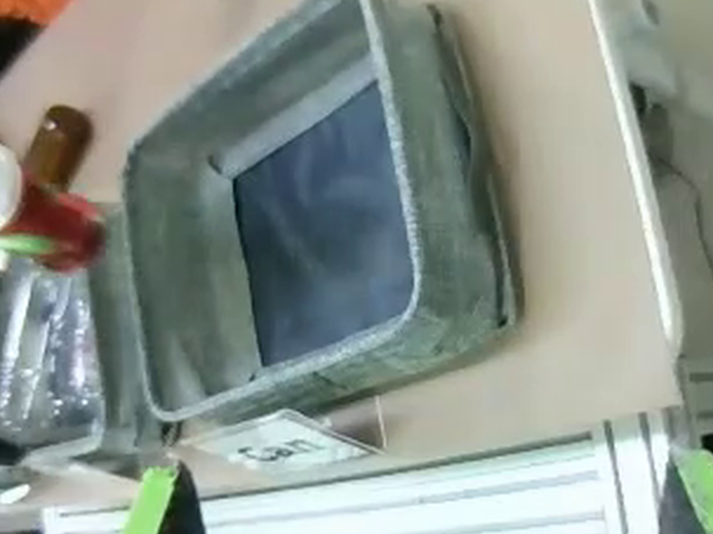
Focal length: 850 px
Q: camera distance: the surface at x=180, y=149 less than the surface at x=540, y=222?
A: no
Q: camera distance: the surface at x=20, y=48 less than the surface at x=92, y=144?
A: no
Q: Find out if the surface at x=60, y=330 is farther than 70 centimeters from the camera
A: yes
